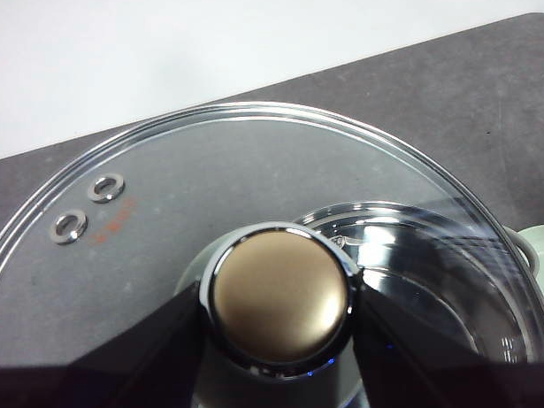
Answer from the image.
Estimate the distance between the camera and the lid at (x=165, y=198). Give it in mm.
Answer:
184 mm
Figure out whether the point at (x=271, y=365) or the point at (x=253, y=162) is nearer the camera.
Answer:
The point at (x=271, y=365)
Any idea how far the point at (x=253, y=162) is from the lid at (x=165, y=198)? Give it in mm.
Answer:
44 mm
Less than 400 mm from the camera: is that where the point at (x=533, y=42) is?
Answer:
No
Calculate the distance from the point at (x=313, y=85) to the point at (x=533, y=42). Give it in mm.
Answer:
482 mm
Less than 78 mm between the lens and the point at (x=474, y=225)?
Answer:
No
